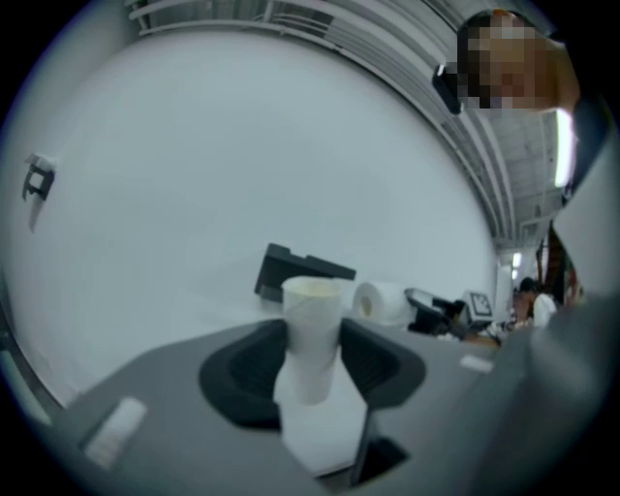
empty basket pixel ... Empty basket not visible.
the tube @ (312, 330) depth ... 83 mm.
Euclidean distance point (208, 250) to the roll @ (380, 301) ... 347 mm.
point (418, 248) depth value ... 479 mm.
